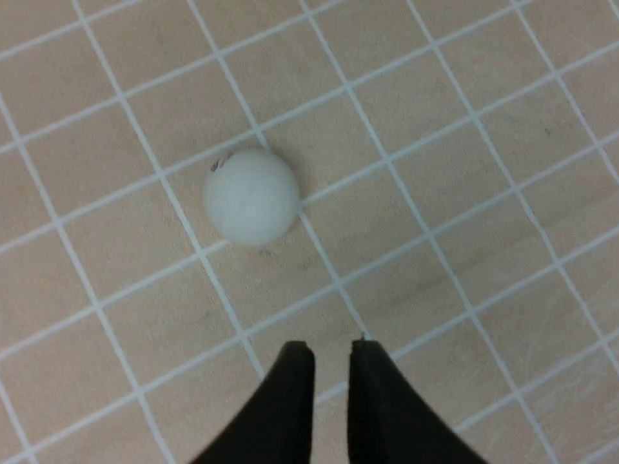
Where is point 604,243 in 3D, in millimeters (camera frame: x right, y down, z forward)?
(138, 5, 271)

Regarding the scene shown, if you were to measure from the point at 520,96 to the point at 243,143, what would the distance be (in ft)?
0.445

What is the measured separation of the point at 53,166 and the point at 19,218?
0.026m

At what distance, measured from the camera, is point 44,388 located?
238mm

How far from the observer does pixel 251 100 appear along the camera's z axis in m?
0.270

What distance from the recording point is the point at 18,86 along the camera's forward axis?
10.29 inches

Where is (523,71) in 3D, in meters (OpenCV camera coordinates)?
(0.104, -0.079, 0.285)

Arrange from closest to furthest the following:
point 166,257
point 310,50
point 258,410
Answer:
1. point 258,410
2. point 166,257
3. point 310,50

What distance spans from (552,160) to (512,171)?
0.069 feet

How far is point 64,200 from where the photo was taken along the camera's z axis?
0.253 meters

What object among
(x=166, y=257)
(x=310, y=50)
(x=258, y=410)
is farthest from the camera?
(x=310, y=50)

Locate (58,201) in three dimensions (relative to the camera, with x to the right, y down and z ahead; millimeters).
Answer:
(-108, -13, 253)

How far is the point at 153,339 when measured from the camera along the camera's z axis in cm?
24.5

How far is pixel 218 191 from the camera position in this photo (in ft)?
0.734

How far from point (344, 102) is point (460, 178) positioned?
65 mm

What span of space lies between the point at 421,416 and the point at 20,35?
260 mm

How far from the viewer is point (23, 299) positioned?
0.244 metres

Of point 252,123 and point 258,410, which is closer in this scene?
point 258,410

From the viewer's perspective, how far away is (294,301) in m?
0.253

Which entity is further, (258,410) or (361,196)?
(361,196)

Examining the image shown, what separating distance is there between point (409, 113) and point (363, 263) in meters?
0.076

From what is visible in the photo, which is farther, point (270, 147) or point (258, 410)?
point (270, 147)

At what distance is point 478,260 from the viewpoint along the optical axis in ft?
0.866
